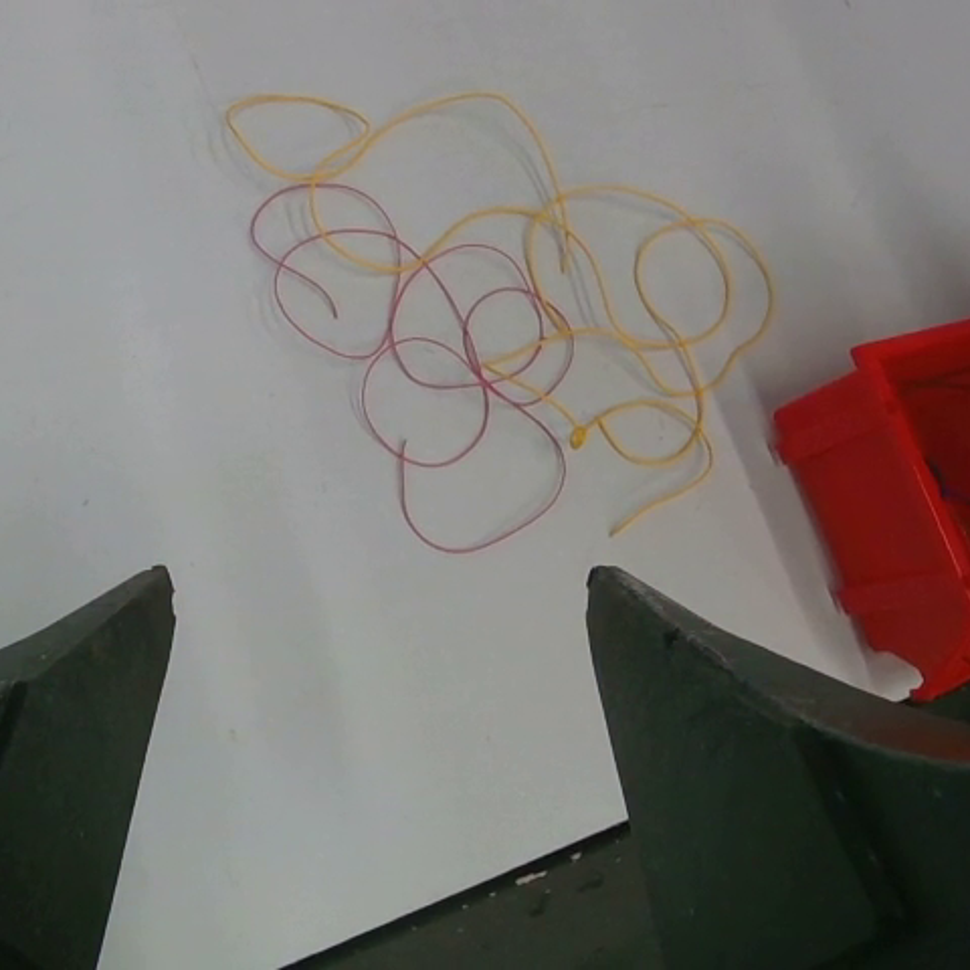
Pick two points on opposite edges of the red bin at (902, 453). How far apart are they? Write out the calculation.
Physical size ~ 16.7 cm
Edges: (900, 338), (900, 655)
Size in the image = 655 - 338 = 317 px
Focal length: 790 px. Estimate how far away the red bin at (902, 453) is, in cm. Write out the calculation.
Distance from the camera = focal length * physical size / size in the image = 790 * 16.7 / 317 = 41.6 cm
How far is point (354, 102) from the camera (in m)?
0.454
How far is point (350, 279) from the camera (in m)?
0.422
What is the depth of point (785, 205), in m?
0.514
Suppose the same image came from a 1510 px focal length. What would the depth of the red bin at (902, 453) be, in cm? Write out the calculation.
Distance from the camera = focal length * physical size / size in the image = 1510 * 16.7 / 317 = 79.5 cm
